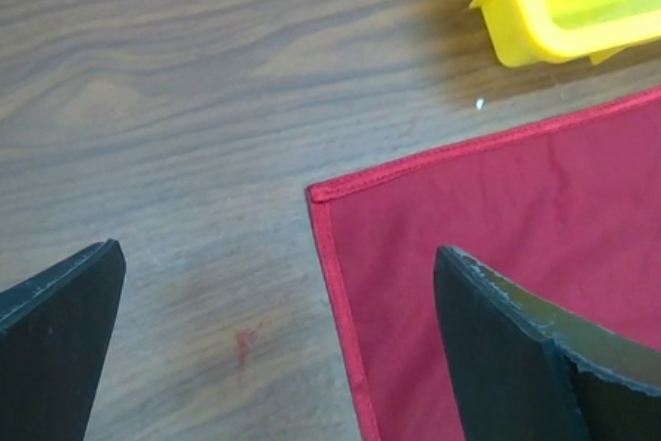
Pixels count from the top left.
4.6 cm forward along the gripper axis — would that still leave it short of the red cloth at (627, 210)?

Yes.

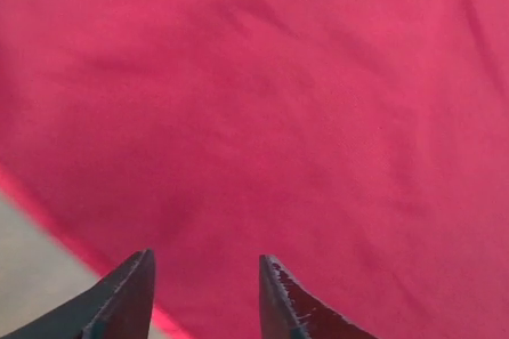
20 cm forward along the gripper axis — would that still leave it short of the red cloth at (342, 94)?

No.

